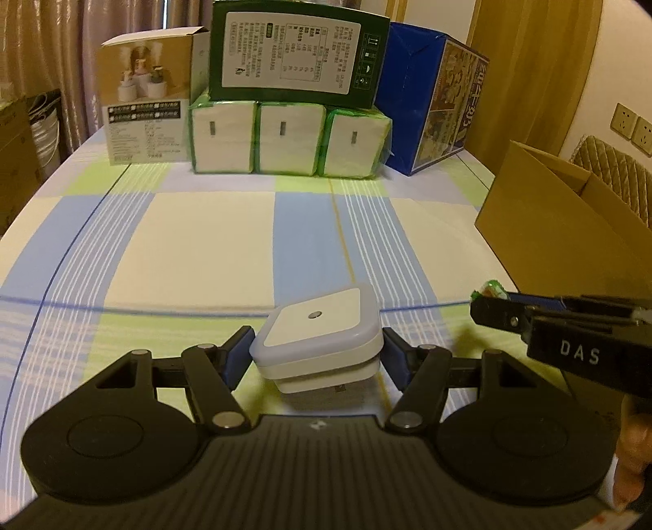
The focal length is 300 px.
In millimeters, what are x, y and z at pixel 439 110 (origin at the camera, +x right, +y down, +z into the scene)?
(181, -224, 395)

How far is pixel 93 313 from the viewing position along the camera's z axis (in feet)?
0.642

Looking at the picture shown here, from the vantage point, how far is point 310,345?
0.121 m

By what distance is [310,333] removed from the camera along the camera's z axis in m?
0.128

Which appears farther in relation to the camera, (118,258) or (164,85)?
(164,85)

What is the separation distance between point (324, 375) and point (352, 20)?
34.7cm

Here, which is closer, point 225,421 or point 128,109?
point 225,421

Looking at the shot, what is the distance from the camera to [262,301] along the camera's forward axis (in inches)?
9.36

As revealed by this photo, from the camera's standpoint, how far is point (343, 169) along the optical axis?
394 millimetres

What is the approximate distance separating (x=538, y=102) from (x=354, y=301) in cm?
85.6

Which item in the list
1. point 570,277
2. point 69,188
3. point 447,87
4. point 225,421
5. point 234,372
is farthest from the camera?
point 447,87

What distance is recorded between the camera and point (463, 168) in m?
0.522

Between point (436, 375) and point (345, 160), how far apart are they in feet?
1.129

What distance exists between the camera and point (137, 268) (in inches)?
9.37

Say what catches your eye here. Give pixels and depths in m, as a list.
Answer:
- stacked boxes (293, 61): 0.291 m
- checked tablecloth (203, 245): 0.273 m

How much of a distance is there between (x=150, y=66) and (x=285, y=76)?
17.3 centimetres

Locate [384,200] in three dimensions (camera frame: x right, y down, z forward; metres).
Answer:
(0.084, -0.074, 0.379)

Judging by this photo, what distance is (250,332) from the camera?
141mm
